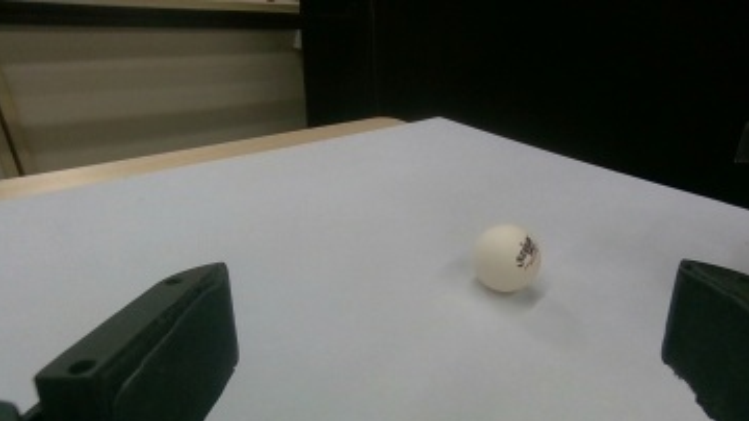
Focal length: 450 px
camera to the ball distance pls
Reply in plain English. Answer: Estimated at 0.249 m.
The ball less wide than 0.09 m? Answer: yes
